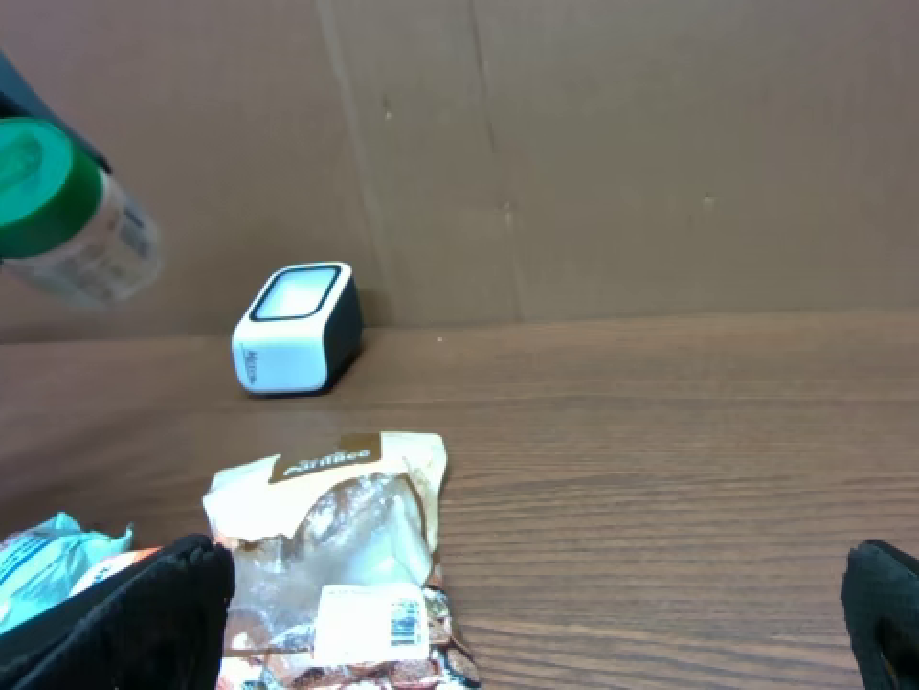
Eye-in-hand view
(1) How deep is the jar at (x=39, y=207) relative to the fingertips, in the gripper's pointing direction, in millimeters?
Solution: It's 215 millimeters.
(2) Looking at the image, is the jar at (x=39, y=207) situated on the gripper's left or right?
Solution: The answer is left.
